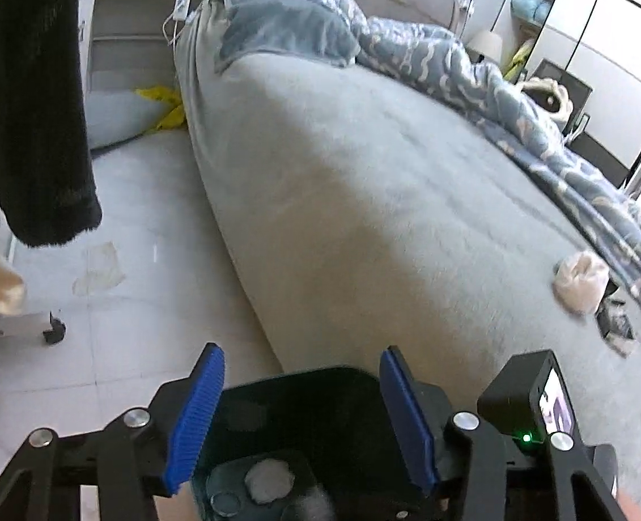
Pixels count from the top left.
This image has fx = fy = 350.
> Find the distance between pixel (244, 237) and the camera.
Approximately 62.8 centimetres
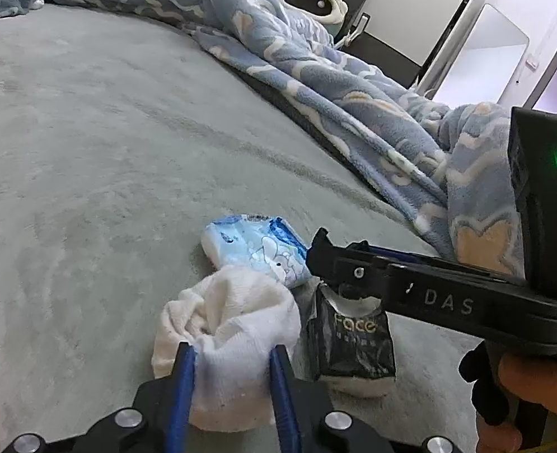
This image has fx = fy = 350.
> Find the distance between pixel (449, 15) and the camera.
Approximately 160.3 centimetres
